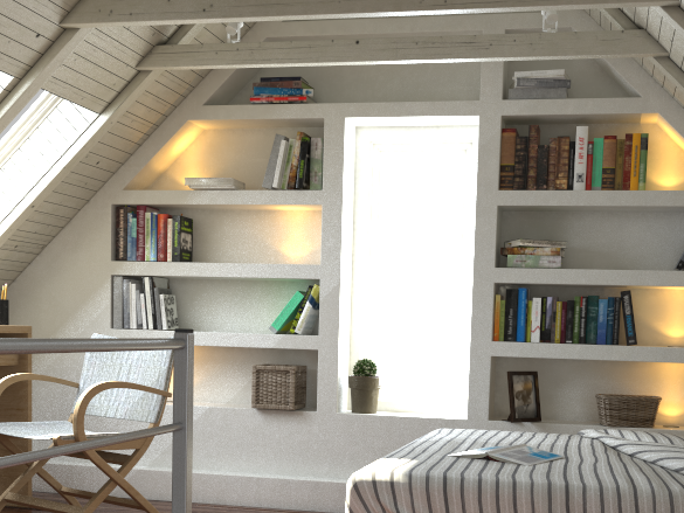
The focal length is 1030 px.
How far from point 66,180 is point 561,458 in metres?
2.71

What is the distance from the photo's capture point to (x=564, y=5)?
11.2 ft

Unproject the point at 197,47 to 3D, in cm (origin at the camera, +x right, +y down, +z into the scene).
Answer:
(-58, -83, 437)

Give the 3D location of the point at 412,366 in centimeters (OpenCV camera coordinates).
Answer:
(34, 53, 496)

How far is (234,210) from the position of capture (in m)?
5.07

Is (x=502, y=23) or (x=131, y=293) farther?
(x=131, y=293)

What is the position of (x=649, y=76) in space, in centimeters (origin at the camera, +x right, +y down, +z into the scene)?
(128, -74, 443)

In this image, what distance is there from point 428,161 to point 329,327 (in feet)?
3.12

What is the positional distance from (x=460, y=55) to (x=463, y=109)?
1.78ft

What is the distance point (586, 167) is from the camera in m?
4.51

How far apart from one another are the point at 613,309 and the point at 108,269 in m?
2.36

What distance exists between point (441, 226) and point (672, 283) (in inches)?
45.1

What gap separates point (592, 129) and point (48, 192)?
2397 mm

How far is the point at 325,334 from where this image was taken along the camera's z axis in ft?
15.4

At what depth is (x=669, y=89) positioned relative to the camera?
4.33 meters

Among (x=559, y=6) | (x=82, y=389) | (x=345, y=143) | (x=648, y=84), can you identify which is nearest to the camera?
(x=559, y=6)

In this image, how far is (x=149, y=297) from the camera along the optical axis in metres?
4.95

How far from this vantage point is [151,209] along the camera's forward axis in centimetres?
506

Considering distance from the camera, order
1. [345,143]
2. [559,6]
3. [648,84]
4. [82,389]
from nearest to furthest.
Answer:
[559,6] < [82,389] < [648,84] < [345,143]

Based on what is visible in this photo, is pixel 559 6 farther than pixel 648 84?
No

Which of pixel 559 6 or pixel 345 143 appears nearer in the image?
pixel 559 6

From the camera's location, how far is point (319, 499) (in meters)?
4.57

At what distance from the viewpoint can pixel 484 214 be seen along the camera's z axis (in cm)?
456
